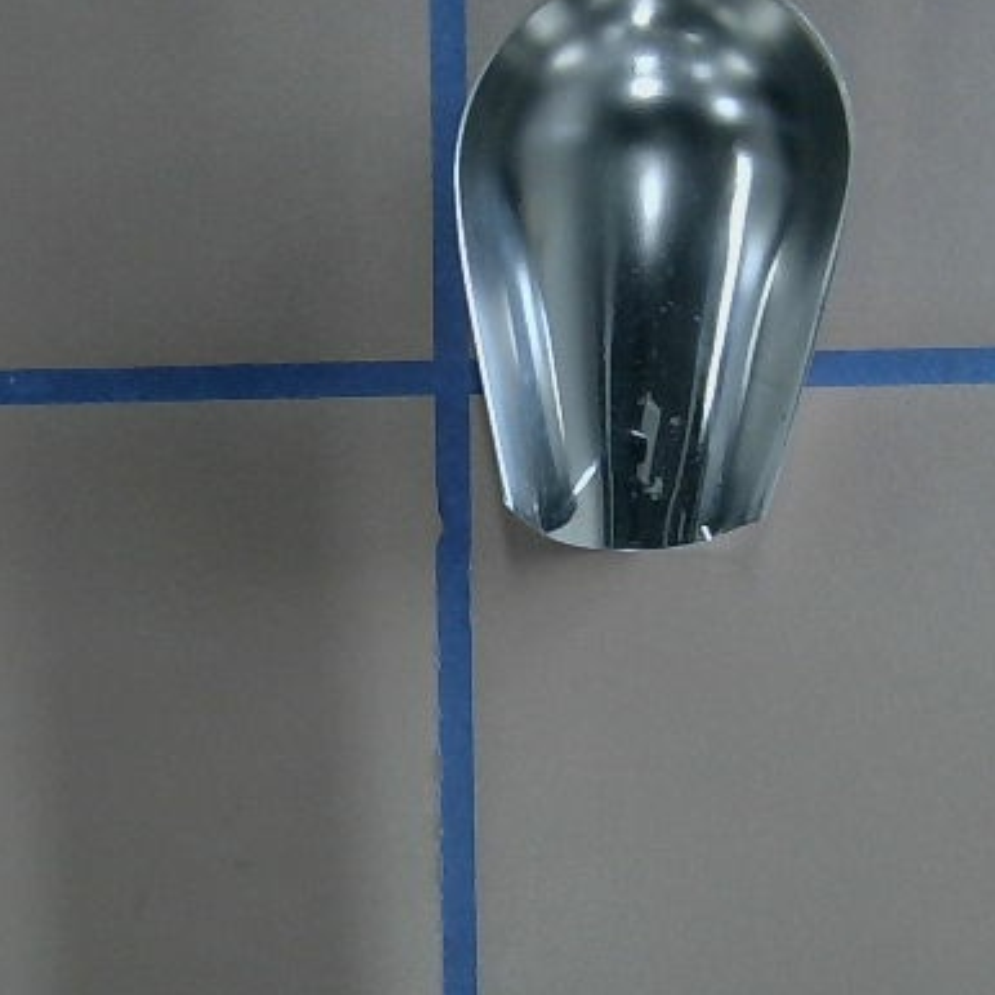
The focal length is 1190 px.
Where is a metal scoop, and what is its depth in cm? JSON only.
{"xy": [653, 251], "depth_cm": 30.4}
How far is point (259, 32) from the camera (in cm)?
33.7
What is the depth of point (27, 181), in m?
0.341
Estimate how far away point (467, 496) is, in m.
0.339
